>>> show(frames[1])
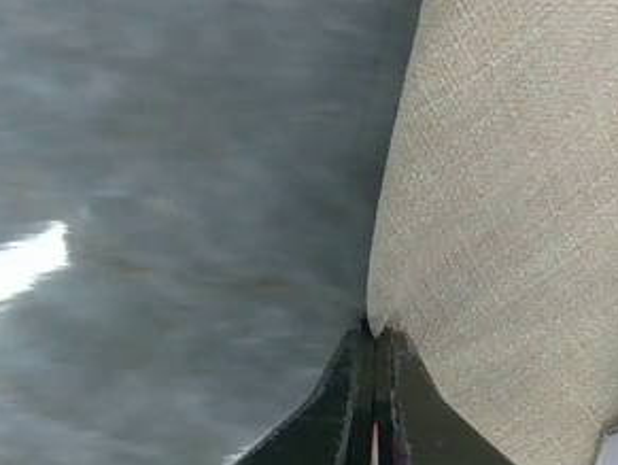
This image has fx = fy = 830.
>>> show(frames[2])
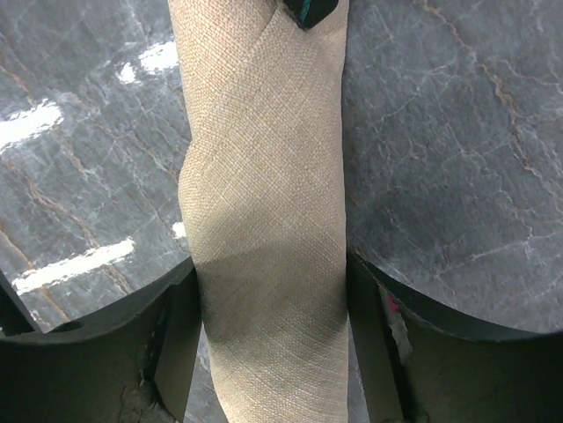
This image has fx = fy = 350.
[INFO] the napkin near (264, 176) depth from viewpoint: 11.3 cm
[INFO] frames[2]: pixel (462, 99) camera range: 12.5 cm
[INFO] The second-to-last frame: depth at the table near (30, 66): 12.7 cm
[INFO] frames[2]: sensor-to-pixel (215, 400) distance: 19.2 cm
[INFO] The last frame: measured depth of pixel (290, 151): 11.2 cm
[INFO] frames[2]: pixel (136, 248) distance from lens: 16.4 cm
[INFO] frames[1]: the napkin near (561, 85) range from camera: 13.9 cm
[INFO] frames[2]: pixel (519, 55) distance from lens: 11.8 cm
